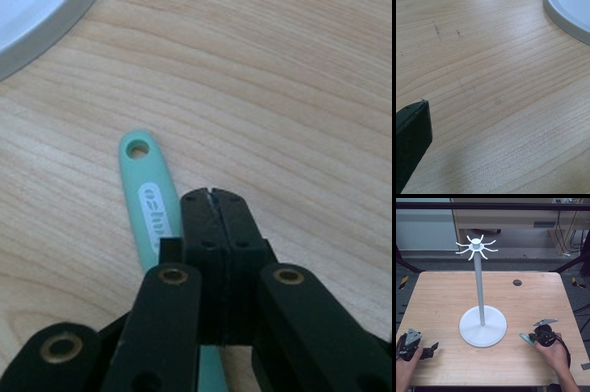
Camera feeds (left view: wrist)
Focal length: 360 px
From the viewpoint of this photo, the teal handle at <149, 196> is 0.102 meters away.
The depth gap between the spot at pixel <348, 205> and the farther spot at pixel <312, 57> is 0.020 meters.
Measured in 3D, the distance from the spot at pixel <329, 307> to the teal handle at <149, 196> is 0.057 meters.
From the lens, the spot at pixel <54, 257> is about 0.117 meters away.
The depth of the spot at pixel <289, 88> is 0.137 meters.
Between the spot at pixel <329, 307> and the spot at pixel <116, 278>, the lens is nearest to the spot at pixel <329, 307>.
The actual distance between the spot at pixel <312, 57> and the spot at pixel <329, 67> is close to 0.007 meters.
